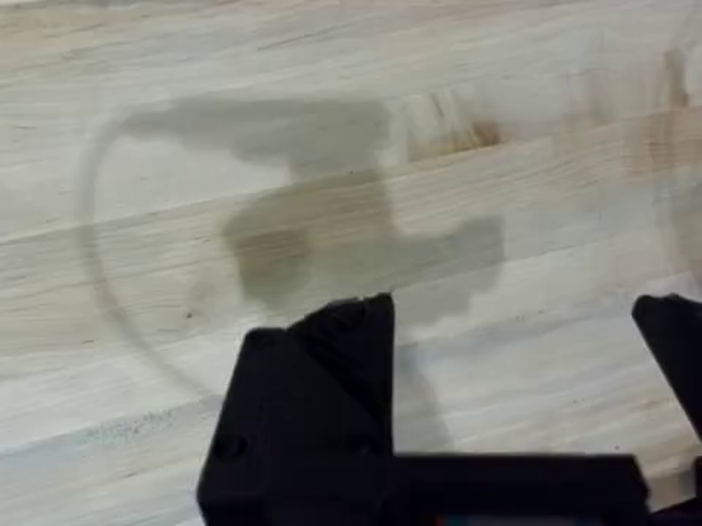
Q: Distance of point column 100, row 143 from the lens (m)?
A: 0.361 meters
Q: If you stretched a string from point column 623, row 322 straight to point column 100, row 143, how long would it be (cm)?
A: 42.2 centimeters
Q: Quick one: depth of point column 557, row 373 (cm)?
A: 43.7 centimeters
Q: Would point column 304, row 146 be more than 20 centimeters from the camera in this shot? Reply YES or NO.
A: YES
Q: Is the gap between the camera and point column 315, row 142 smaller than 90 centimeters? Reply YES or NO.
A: YES
